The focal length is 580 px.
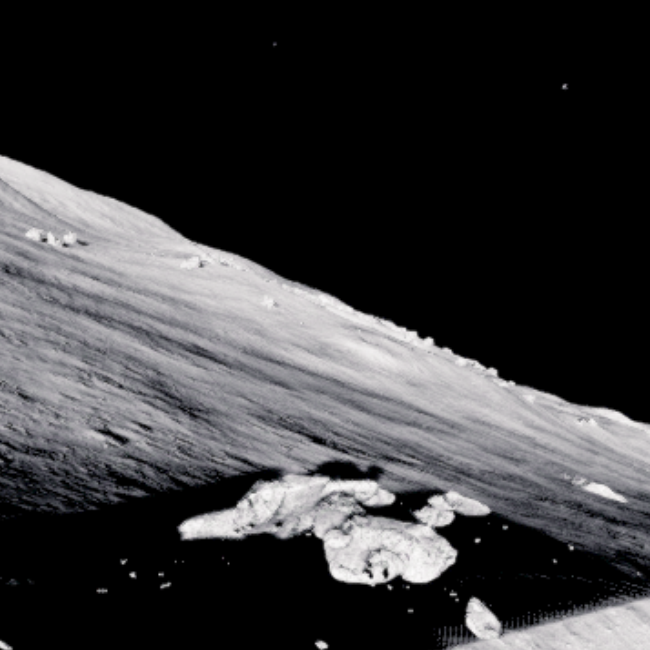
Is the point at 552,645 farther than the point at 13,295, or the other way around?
the point at 13,295

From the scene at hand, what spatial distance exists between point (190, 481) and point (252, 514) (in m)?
15.3

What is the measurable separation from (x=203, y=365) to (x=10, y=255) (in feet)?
143

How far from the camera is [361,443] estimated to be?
42914 mm

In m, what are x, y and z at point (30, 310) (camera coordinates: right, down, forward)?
(-22.63, -0.76, 47.98)

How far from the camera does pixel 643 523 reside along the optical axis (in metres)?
46.2

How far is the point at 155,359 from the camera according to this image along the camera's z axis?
46.6m

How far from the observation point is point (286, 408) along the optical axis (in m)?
46.0

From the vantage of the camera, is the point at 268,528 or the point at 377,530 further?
the point at 268,528

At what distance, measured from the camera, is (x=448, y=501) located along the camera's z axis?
30.8ft

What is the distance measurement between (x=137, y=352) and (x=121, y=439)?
22.8 metres

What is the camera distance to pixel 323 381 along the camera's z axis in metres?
72.8

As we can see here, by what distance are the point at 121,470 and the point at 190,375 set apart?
24408 mm

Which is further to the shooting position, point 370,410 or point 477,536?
point 370,410

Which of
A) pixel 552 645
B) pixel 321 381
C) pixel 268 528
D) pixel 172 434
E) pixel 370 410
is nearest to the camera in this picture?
pixel 552 645

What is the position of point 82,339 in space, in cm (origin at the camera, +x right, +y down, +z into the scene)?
(-1723, 139, 4406)

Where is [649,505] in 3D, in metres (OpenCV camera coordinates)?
(38.78, 21.82, 64.78)

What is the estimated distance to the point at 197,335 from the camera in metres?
71.5

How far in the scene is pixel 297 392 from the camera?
56.4 metres

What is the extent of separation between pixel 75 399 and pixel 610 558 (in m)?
27.6

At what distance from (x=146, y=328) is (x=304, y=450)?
108ft

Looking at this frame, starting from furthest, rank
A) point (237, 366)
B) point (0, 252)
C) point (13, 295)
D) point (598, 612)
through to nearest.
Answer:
point (0, 252) > point (237, 366) > point (13, 295) > point (598, 612)

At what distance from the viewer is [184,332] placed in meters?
70.4
